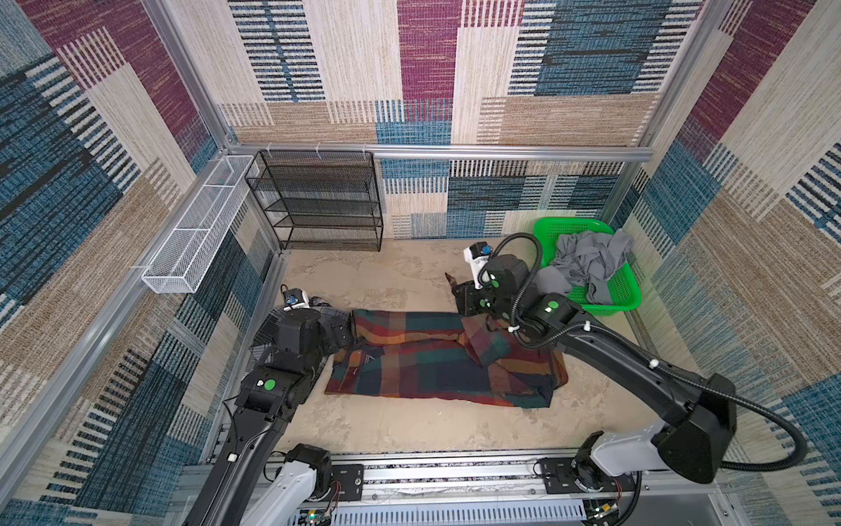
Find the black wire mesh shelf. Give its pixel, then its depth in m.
(315, 200), 1.130 m
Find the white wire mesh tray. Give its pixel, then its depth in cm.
(182, 263), 71.7 cm
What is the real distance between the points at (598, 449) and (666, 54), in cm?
92.1
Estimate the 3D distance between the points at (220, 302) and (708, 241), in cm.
125.0
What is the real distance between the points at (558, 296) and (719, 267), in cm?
48.1
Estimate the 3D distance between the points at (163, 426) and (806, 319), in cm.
126.4
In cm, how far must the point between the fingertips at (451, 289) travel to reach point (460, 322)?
7.9
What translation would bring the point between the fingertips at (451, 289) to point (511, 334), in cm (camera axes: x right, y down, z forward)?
8.3, 6.5, -21.0
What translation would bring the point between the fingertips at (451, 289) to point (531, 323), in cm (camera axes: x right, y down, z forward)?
11.2, 4.4, -22.9
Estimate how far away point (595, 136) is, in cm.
97.5
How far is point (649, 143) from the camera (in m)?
0.952
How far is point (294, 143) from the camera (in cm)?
95.1
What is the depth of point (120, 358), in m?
0.623
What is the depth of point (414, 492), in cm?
74.0
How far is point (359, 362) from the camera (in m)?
0.922
